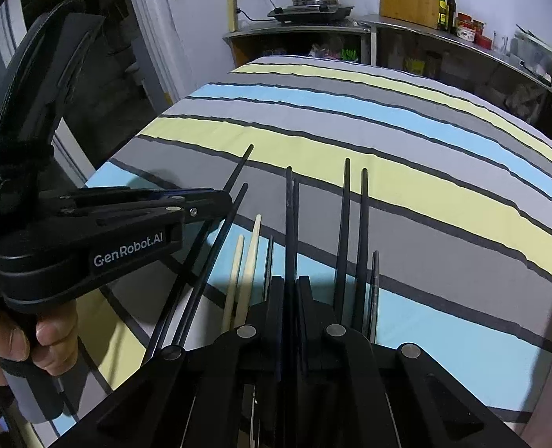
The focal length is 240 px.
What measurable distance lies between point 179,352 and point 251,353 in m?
0.024

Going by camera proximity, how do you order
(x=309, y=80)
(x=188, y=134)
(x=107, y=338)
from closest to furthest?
(x=107, y=338)
(x=188, y=134)
(x=309, y=80)

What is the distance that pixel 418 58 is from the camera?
0.852 metres

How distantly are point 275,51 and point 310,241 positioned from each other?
51.12 inches

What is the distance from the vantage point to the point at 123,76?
225.6cm

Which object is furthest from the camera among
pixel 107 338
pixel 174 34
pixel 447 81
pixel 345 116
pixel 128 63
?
pixel 128 63

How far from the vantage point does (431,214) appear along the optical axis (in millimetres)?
137

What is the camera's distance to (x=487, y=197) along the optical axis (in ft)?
0.441

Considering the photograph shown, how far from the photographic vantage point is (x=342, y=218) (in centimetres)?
14.8

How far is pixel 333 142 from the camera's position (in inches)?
7.72

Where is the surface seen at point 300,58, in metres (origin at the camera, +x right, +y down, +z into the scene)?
(0.042, -0.310, 0.373)

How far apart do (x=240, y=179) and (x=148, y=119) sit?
2.382 metres

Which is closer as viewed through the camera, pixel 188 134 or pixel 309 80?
pixel 188 134

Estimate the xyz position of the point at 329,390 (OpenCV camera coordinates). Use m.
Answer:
(0.016, 0.052, 0.060)

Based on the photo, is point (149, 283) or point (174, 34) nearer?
point (149, 283)

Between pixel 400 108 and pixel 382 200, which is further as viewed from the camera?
pixel 400 108

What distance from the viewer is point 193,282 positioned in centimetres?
14.0

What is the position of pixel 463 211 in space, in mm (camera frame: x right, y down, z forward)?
(132, -9, 132)

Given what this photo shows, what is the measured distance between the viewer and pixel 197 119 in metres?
0.268

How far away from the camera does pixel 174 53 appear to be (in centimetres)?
84.0

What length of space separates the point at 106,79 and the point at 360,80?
3370mm

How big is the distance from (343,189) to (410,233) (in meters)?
0.055

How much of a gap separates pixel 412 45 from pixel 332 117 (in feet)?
3.827
